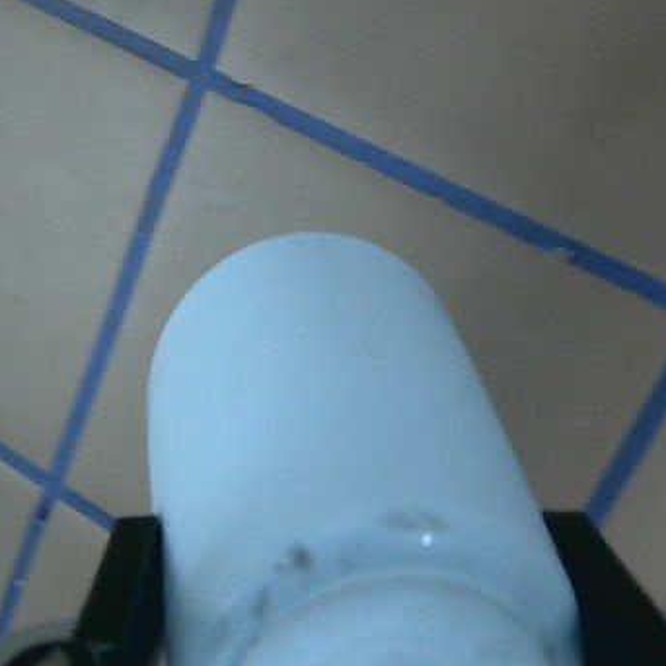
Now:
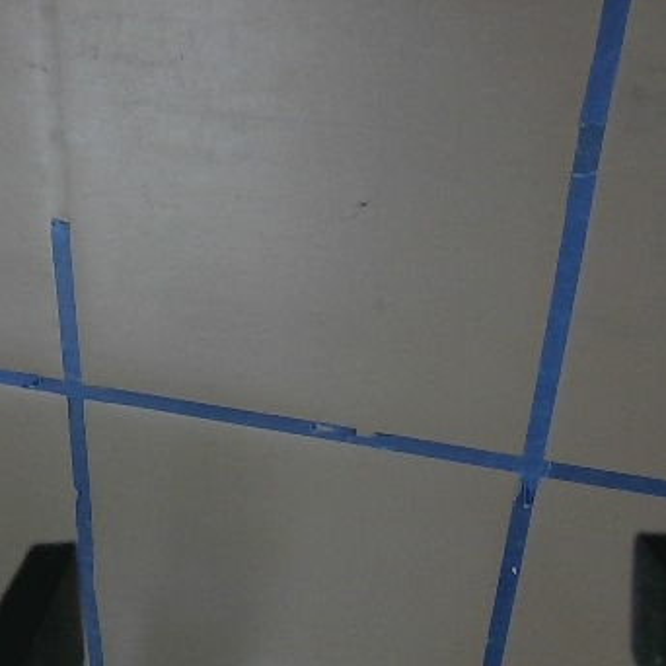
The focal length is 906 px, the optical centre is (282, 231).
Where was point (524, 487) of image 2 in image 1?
[43, 503]
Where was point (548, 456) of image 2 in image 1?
[67, 481]
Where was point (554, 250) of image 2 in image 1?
[109, 292]
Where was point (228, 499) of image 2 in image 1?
out of view
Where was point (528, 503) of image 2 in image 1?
[42, 519]
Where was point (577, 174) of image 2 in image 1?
[138, 233]
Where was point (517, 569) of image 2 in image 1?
[21, 582]
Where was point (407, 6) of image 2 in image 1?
[51, 46]
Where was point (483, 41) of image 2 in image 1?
[97, 95]
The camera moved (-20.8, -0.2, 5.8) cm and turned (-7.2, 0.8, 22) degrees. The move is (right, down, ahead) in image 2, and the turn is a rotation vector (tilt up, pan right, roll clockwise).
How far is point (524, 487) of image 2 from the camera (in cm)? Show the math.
Match in image 1: (43, 503)
Lens distortion: small
Corrected for the turn = (43, 503) rotated by (7.2, -0.8, -22) degrees = (133, 455)
Shift in x = 133 - 524 = -391 px
Pixels from centre = 133 - 282 = -149 px
Depth = (focal length * move right - pixels from centre * move ahead) / shift = (906 * (-20.8) - (-149) * 5.8) / (-391) = (-18844.8 - (-864.2)) / (-391) = -17980.6 / (-391) = 46.0 cm
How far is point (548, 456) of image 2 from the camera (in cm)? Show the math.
Match in image 1: (67, 481)
Lens distortion: small
Corrected for the turn = (67, 481) rotated by (7.2, -0.8, -22) degrees = (146, 427)
Shift in x = 146 - 548 = -402 px
Pixels from centre = 146 - 282 = -136 px
Depth = (focal length * move right - pixels from centre * move ahead) / shift = (906 * (-20.8) - (-136) * 5.8) / (-402) = (-18844.8 - (-788.8)) / (-402) = -18056 / (-402) = 44.9 cm
